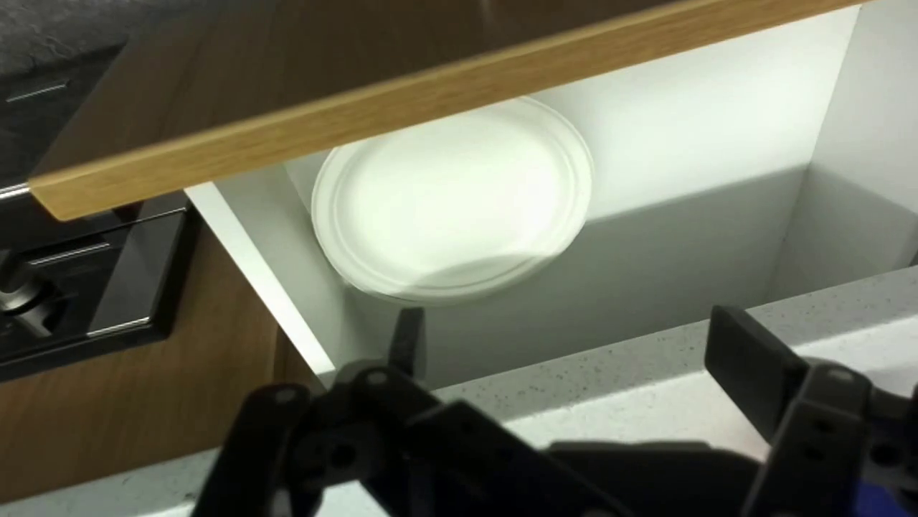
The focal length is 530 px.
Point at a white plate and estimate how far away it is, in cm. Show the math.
Location: (459, 202)
Edges: (320, 245), (592, 170)
Span in the image = √((592 − 320)² + (245 − 170)²) = 282 px
Actual span ≈ 18.3 cm
Distance = focal length × actual span ÷ span in the image = 530 × 18.3 ÷ 282 = 34.4 cm
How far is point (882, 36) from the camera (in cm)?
32.7
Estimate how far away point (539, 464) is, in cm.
8.2
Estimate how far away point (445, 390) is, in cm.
29.1
